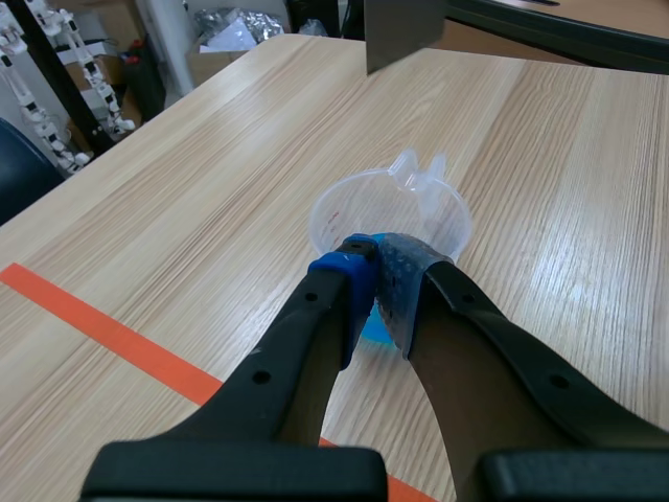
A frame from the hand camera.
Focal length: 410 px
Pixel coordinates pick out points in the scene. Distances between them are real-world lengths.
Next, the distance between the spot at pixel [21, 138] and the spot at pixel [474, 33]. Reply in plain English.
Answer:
A straight line from the spot at pixel [21, 138] to the spot at pixel [474, 33] would be 27.0 inches long.
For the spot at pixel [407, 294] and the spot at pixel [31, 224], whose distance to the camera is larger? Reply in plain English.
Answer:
Out of the spot at pixel [407, 294] and the spot at pixel [31, 224], the one further from the camera is the spot at pixel [31, 224].
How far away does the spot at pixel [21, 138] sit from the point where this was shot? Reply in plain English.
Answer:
The estimated depth of the spot at pixel [21, 138] from the camera is 19.7 inches.
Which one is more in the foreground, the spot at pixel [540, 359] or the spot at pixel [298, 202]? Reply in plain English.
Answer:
The nearer to the camera, of the spot at pixel [540, 359] and the spot at pixel [298, 202], is the spot at pixel [540, 359].
